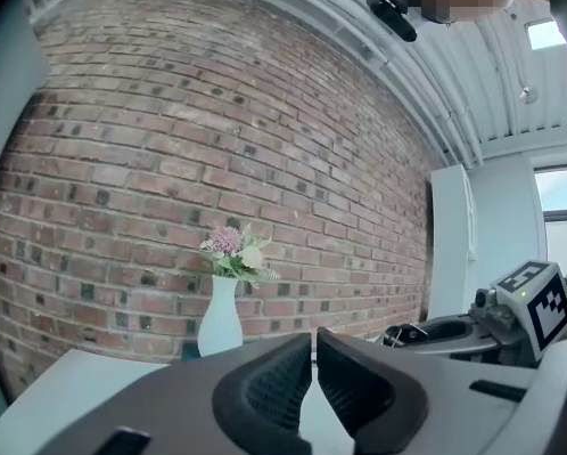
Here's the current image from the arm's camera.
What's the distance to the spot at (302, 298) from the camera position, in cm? 56.7 centimeters
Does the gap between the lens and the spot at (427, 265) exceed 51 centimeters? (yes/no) Yes
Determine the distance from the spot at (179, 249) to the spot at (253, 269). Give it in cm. 21.7 centimeters
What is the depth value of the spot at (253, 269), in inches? 15.5 inches
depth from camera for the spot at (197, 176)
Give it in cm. 48.0 centimeters
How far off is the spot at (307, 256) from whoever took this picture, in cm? 59.8 centimeters
